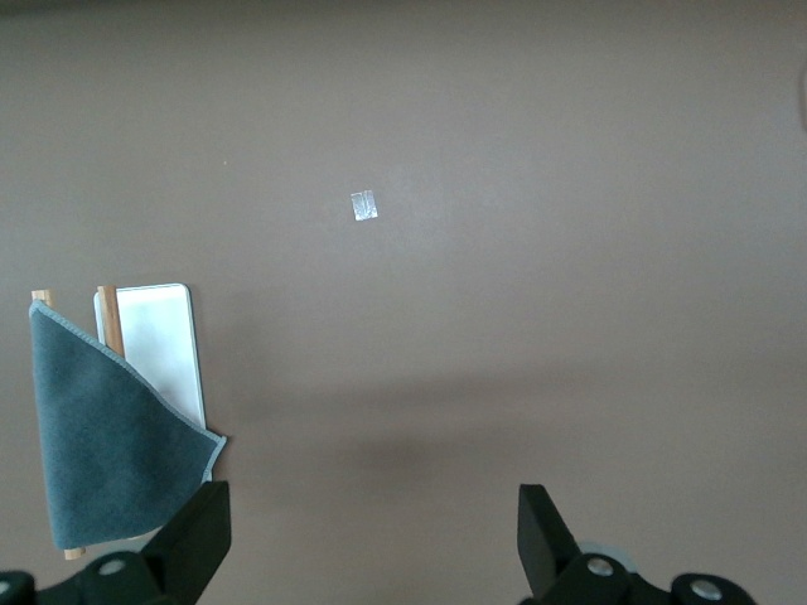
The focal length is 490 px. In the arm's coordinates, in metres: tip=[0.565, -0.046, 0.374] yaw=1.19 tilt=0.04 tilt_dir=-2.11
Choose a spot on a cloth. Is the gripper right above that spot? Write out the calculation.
Cloth: at (124, 459)
Going straight down, the gripper lands at: (412, 335)
Offset right in the image: about -0.268 m
Offset up in the image: about -0.098 m
Image right, in the arm's axes = (cos(yaw), sin(yaw)) = (cos(1.19), sin(1.19)) = (0.372, 0.928)
Image up, in the arm's axes = (-sin(yaw), cos(yaw)) = (-0.928, 0.372)
Move = offset right * image right + offset up * image up = -0.268 * (0.372, 0.928) + (-0.098) * (-0.928, 0.372) = (-0.009, -0.285) m
Goal = tip + move = (0.565, -0.046) + (-0.009, -0.285) = (0.556, -0.331) m
Length of the move = sqrt((-0.009)^2 + (-0.285)^2) = 0.285 m
Lined up (within 0.02 m)? 0.285 >= 0.02, so no
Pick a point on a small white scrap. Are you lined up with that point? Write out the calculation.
Small white scrap: at (366, 211)
Going straight down, the gripper lands at: (412, 335)
Offset right in the image: about -0.048 m
Offset up in the image: about 0.139 m
Image right, in the arm's axes = (cos(yaw), sin(yaw)) = (cos(1.19), sin(1.19)) = (0.372, 0.928)
Image up, in the arm's axes = (-sin(yaw), cos(yaw)) = (-0.928, 0.372)
Move = offset right * image right + offset up * image up = -0.048 * (0.372, 0.928) + 0.139 * (-0.928, 0.372) = (-0.147, 0.007) m
Goal = tip + move = (0.565, -0.046) + (-0.147, 0.007) = (0.418, -0.039) m
Length of the move = sqrt((-0.147)^2 + 0.007^2) = 0.147 m
Lined up (within 0.02 m)? 0.147 >= 0.02, so no
